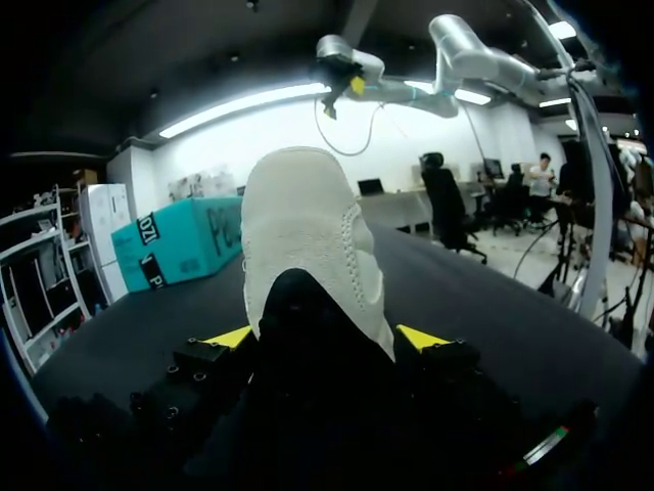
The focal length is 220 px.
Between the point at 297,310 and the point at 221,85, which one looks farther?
the point at 221,85

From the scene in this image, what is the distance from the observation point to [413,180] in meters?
3.17

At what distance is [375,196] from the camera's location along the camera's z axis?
259.2 centimetres

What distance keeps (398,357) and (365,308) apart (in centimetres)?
3.5

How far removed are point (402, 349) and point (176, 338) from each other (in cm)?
21.7

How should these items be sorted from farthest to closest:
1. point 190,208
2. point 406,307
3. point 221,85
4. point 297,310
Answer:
point 221,85, point 190,208, point 406,307, point 297,310

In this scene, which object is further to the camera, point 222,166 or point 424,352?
point 222,166

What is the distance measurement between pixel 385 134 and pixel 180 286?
3.48 meters

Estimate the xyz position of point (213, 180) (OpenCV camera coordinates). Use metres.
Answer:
(-1.658, -1.019, 2.700)

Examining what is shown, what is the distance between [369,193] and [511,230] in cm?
239.8

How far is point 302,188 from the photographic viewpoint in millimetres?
80

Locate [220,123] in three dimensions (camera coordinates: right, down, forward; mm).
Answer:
(-1727, -2054, 2722)

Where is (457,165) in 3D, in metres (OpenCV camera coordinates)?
(2.359, -1.558, 3.194)

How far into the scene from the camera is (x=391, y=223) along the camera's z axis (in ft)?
10.82

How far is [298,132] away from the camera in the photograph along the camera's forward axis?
2879 millimetres

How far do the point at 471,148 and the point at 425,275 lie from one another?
4427 mm

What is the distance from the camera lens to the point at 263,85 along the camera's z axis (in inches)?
86.99

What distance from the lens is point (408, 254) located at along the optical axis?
301 millimetres

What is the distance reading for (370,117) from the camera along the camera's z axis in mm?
2904

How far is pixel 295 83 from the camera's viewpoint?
7.450 ft

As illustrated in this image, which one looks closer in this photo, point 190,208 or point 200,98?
point 190,208

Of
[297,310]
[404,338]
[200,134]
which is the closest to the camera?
[297,310]

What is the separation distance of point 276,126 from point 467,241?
10.093ft
